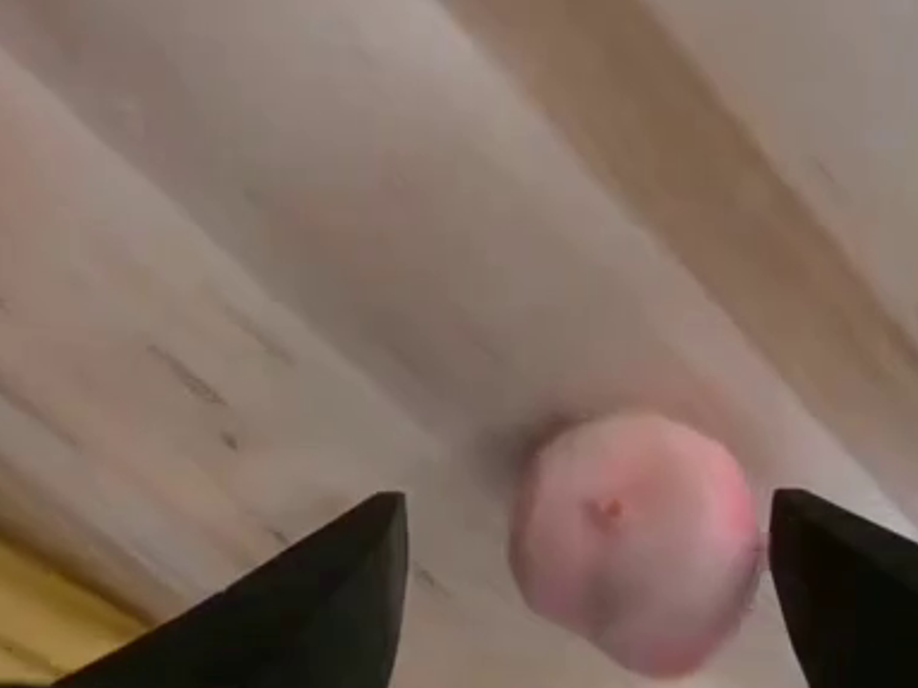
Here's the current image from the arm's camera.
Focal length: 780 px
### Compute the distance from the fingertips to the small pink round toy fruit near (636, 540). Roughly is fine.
2 centimetres

